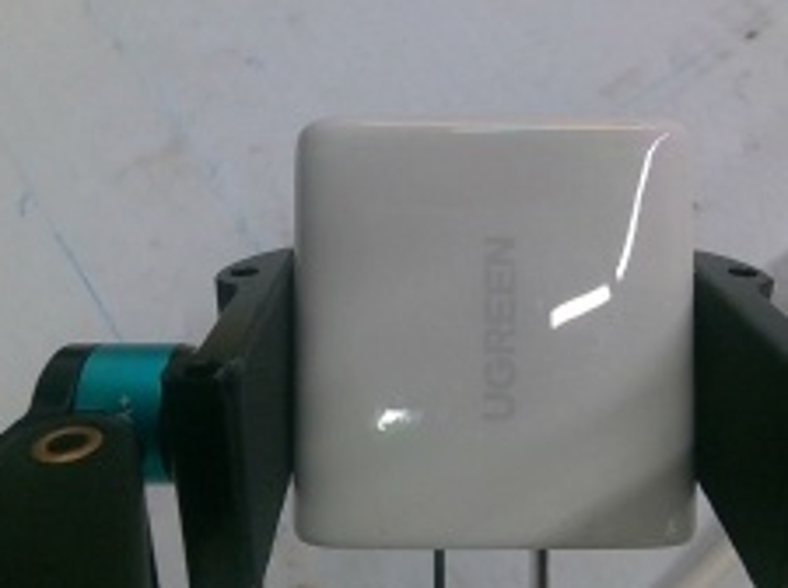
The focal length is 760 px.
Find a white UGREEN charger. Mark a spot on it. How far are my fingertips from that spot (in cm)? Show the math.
Where the fingertips would meet: pixel (481, 351), depth: about 11.4 cm
White UGREEN charger: pixel (495, 246), depth: about 9.5 cm
Ahead = object depth - fingertip depth = 9.5 - 11.4 = -1.9 cm
Right of the fingertips: about 0.0 cm
Down from the fingertips: about -1.4 cm
Total distance = sqrt(ahead^2 + right^2 + down^2) = sqrt((-1.9)^2 + 0.0^2 + (-1.4)^2) = 2.4 cm
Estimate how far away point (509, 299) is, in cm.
9.4
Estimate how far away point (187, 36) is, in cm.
27.7
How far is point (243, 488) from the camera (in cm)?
7.9
